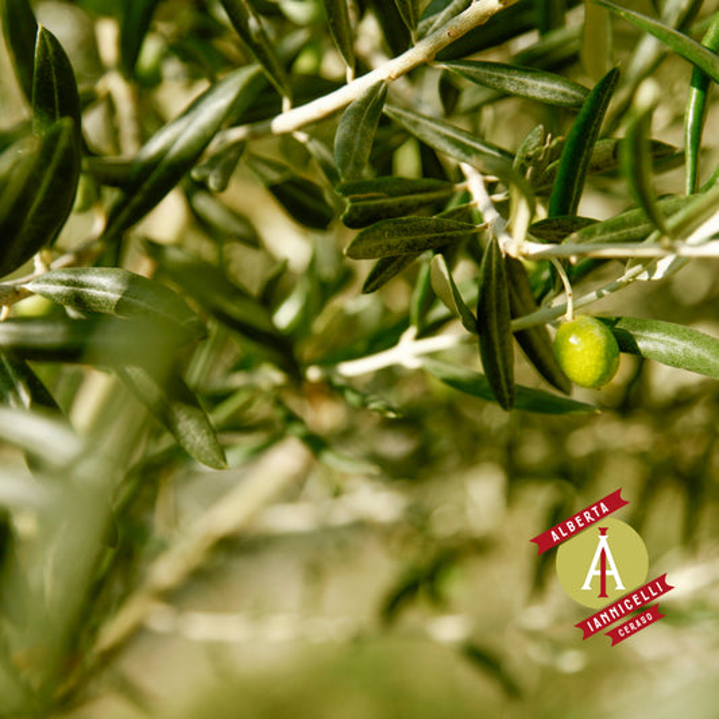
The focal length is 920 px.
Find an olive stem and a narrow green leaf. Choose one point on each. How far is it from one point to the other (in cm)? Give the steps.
Olive stem: at (490, 211), depth: about 26.3 cm
Narrow green leaf: at (116, 296), depth: about 24.9 cm
Offset in the image plane: about 10.6 cm
Depth offset = 26.3 - 24.9 = 1.4 cm
Straight-line distance = sqrt(offset in the image plane^2 + depth offset^2) = sqrt(10.6^2 + 1.4^2) = 10.7 cm
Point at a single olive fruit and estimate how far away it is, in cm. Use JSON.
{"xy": [587, 351], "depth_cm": 24.6}
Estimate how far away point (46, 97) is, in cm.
25.8
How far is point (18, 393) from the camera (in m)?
0.260
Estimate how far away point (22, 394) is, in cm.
26.0
